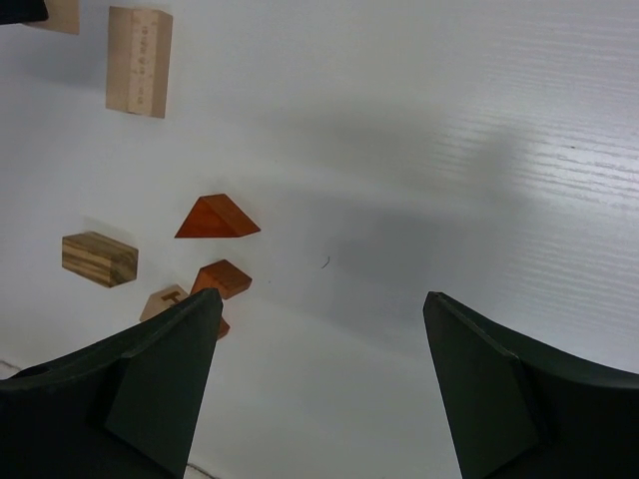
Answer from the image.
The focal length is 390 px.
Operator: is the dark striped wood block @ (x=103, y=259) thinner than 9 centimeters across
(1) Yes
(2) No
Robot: (1)
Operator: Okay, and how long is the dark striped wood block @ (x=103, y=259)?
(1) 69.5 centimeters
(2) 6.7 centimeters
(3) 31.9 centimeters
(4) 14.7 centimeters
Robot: (2)
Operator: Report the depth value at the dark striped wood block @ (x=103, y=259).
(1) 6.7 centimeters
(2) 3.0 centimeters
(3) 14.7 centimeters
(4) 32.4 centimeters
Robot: (4)
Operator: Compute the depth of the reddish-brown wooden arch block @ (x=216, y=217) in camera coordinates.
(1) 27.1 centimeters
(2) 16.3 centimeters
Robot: (1)
